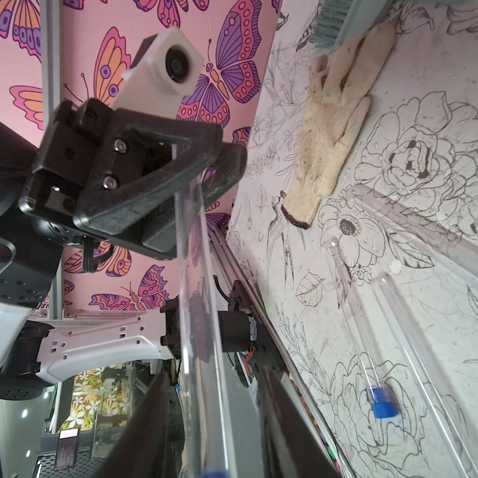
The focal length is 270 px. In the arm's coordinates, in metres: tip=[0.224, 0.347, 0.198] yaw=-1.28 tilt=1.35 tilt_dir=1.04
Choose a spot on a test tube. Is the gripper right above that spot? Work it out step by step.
Test tube: pixel (198, 290)
Where the gripper would land: (215, 387)
Gap right in the image ≈ 0.001 m
Gap up in the image ≈ 0.031 m
Image right, in the arm's axes = (cos(yaw), sin(yaw)) = (cos(-1.28), sin(-1.28)) = (0.287, -0.958)
Image up, in the arm's axes = (-sin(yaw), cos(yaw)) = (0.958, 0.287)
Move = gap right · image right + gap up · image up = 0.001 · (0.287, -0.958) + 0.031 · (0.958, 0.287) = (0.030, 0.008) m
Goal = tip + move = (0.224, 0.347) + (0.030, 0.008) = (0.254, 0.355) m
Length of the move = √(0.030² + 0.008²) = 0.031 m
Lined up (within 0.02 m)? 0.031 ≥ 0.02, so no
